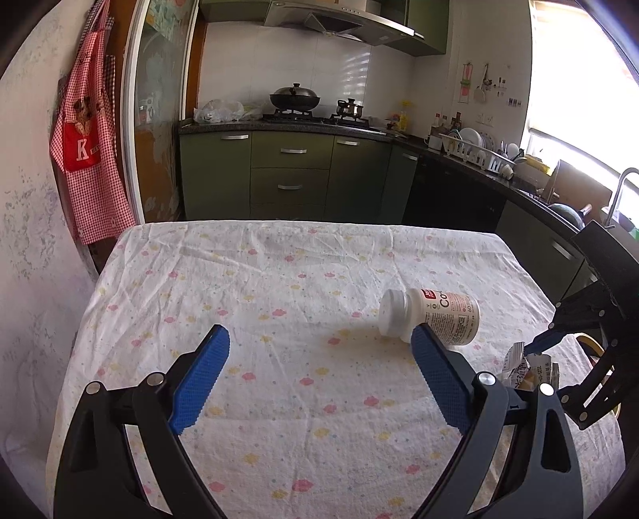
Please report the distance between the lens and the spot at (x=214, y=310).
198 millimetres.
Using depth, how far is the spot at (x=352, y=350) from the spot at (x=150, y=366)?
158 millimetres.
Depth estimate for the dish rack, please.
1008 millimetres.
